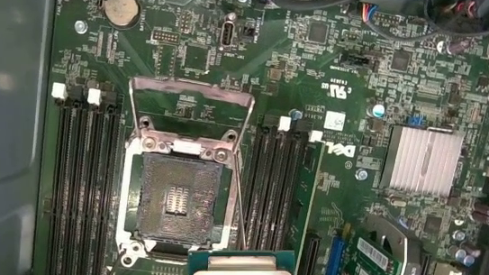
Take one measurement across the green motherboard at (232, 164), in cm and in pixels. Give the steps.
Actual span ≈ 30.3 cm
Endpoints: (43, 149), (482, 185)
Span in pixels = √((482 − 43)² + (185 − 149)²) = 440 px
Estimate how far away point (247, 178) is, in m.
0.239
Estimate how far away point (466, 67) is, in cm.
23.8
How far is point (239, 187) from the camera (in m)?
0.239
